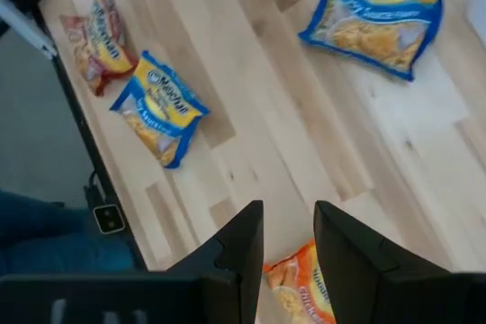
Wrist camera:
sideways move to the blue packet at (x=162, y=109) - left 5.9 inches
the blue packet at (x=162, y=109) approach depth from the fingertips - 12.0 inches
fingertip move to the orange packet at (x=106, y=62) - left 9.6 inches, up 1.8 inches, forward 14.1 inches
